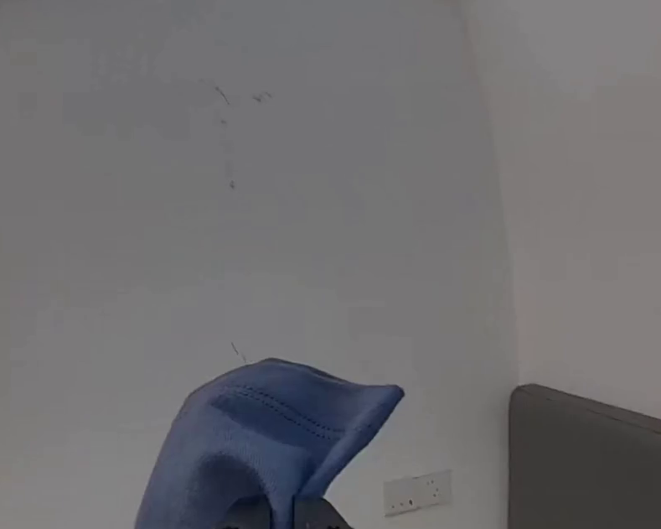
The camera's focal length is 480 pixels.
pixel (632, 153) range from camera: 0.70m.
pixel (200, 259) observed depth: 1.04m.
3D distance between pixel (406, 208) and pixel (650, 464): 0.76m.
